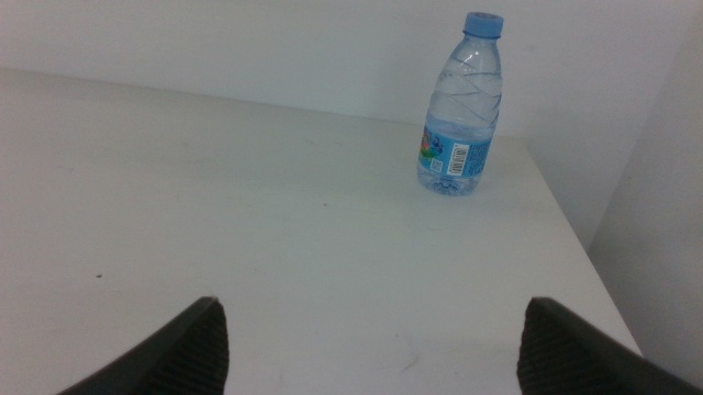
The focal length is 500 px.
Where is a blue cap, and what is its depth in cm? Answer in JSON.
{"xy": [481, 26], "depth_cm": 42.2}
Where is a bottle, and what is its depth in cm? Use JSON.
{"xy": [465, 102], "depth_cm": 44.4}
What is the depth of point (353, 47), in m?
0.59
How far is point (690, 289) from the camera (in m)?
0.51
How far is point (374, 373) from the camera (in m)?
0.29
